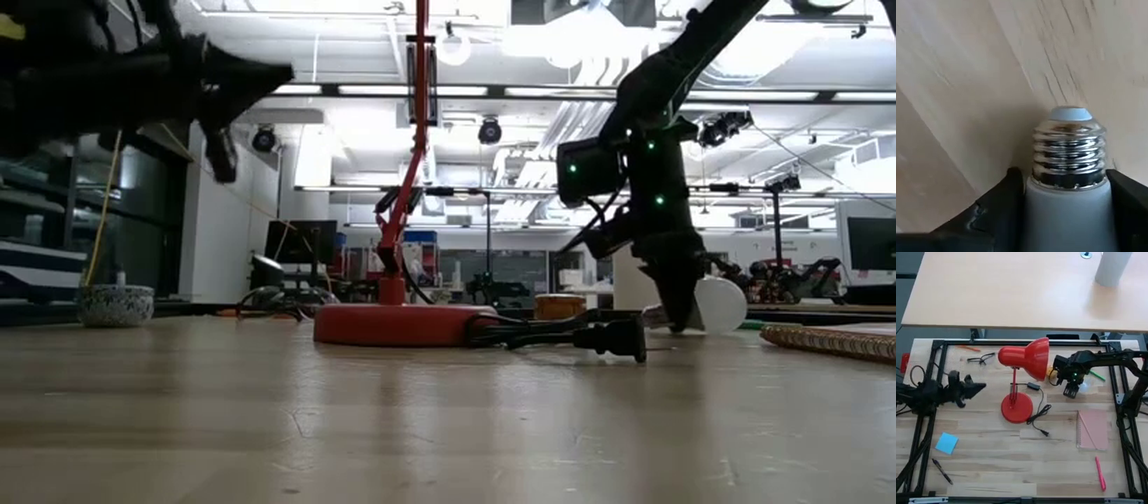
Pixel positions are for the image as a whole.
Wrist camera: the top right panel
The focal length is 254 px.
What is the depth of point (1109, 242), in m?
0.082
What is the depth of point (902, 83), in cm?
9.2
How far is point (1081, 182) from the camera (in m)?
0.082
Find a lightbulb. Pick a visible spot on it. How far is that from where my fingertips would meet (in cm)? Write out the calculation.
Where the fingertips would meet: pixel (1066, 180), depth ≈ 10.9 cm
Lightbulb: pixel (1069, 191), depth ≈ 8.1 cm
Ahead = object depth − fingertip depth = 8.1 − 10.9 = -2.8 cm
Right of the fingertips ≈ -0.2 cm
Down from the fingertips ≈ -0.1 cm
Distance = √(ahead² + right² + down²) = √((-2.8)² + (-0.2)² + (-0.1)²) = 2.8 cm
